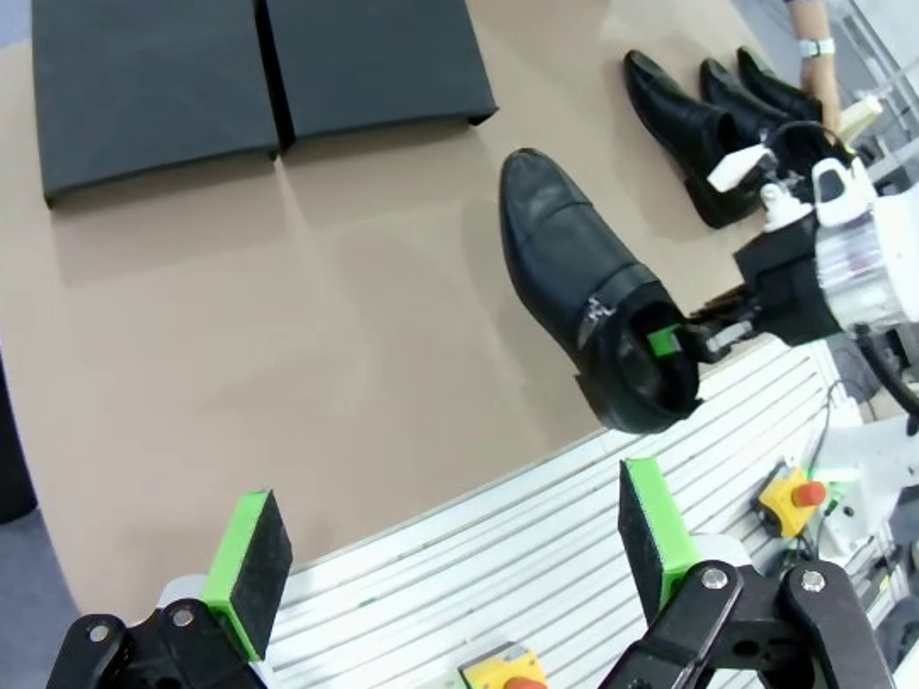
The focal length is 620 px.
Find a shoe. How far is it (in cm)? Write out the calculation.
Pixel: (581, 283)
Edges: (505, 162), (676, 420)
Apparent span = sqrt((676 - 505)**2 + (420 - 162)**2) = 310 px
True span ~ 26.6 cm
Depth = focal length * true span / apparent span = 620 * 26.6 / 310 = 53.2 cm
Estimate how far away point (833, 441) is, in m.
0.837
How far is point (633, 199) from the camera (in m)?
0.714
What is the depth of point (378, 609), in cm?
60.8
